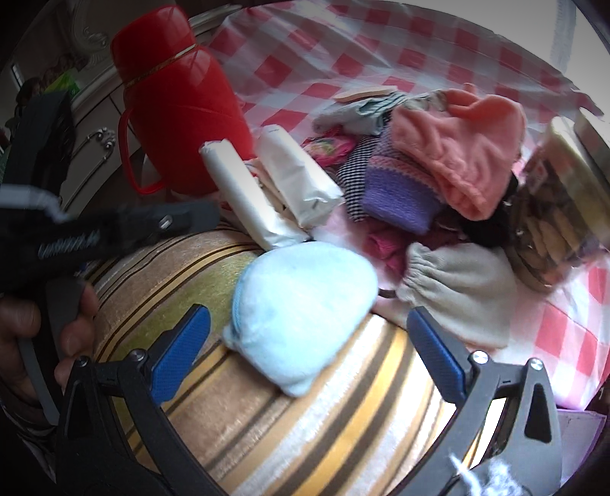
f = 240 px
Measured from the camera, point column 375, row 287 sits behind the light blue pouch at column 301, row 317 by 0.037 m.
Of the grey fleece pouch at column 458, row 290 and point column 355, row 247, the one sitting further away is point column 355, row 247.
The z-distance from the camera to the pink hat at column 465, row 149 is 0.153 m.
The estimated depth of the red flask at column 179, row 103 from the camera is 0.165 m.
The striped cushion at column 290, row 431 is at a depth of 0.096 m.
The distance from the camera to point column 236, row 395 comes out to 0.108 m.
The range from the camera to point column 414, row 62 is 0.338 m.
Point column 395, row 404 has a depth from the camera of 0.111 m.
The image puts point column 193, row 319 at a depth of 0.093 m.
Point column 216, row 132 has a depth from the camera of 0.206 m.
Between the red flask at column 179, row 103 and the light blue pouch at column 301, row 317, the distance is 0.208 m.
